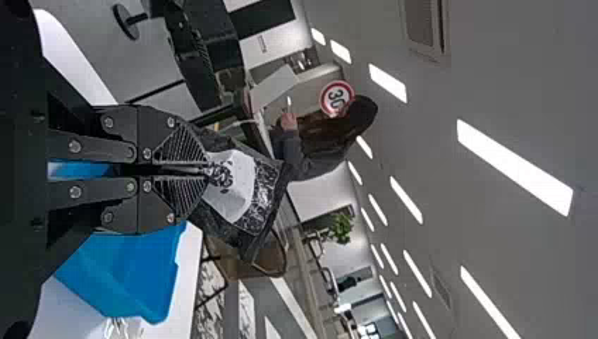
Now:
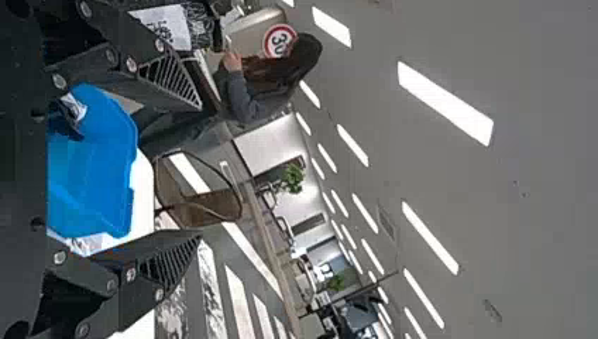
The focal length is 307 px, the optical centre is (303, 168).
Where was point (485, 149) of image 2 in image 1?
[565, 220]
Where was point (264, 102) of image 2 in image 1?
[317, 160]
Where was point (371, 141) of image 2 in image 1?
[426, 198]
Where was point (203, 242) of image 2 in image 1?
[246, 290]
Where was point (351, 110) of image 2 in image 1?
[406, 164]
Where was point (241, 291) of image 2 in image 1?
out of view
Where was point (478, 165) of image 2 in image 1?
[555, 237]
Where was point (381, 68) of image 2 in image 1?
[439, 124]
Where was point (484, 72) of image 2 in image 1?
[559, 136]
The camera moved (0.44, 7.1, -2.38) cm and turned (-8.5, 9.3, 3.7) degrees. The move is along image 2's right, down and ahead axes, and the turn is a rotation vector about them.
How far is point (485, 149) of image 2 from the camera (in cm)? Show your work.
Match in image 1: (565, 220)
Lens distortion: small
With the camera's turn undone = (565, 220) rotated by (8.5, -9.3, -3.7) degrees = (488, 157)
Shift in y = 157 − 149 = 8 px, too small to triangulate
Depth by eye ≈ 251.6 cm
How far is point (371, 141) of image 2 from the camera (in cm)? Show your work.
Match in image 1: (426, 198)
Lens distortion: small
With the camera's turn undone = (426, 198) rotated by (8.5, -9.3, -3.7) degrees = (371, 146)
Shift in y = 146 − 141 = 5 px, too small to triangulate
Depth by eye ≈ 504.1 cm
